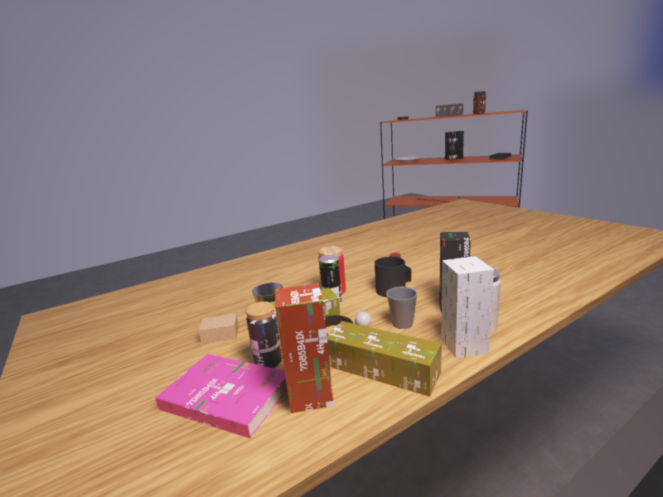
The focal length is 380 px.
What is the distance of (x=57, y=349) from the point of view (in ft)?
3.046

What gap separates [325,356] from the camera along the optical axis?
632 millimetres

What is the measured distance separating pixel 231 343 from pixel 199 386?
18.6cm

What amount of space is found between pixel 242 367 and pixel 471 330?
18.12 inches

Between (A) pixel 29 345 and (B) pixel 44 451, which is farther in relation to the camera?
(A) pixel 29 345

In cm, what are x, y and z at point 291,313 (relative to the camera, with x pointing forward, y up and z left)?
(59.7, -10.3, 6.4)

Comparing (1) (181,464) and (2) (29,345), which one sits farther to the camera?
(2) (29,345)

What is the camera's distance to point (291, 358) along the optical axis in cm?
62.3

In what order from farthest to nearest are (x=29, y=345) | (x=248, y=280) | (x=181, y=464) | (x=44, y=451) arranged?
(x=248, y=280) → (x=29, y=345) → (x=44, y=451) → (x=181, y=464)

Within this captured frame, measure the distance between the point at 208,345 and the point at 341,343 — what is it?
346mm

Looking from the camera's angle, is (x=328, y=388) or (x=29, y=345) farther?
(x=29, y=345)

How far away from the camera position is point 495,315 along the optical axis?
82.0 centimetres

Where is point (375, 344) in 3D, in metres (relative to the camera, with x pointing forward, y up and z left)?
(0.720, -0.183, -0.085)

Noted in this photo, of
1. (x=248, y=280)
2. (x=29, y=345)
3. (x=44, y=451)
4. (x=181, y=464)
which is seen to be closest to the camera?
(x=181, y=464)

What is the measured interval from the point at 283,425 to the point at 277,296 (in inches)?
8.64

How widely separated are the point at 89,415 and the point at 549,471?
1.682 m

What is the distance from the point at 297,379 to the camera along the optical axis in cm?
63.8

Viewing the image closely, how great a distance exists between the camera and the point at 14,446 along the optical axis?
0.639 m

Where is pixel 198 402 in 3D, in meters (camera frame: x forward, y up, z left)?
(0.663, -0.272, 0.234)

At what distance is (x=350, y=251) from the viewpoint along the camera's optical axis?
4.667 ft

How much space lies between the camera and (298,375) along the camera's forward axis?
0.636m

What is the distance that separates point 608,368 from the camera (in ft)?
6.811

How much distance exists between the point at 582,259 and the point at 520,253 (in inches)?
6.81
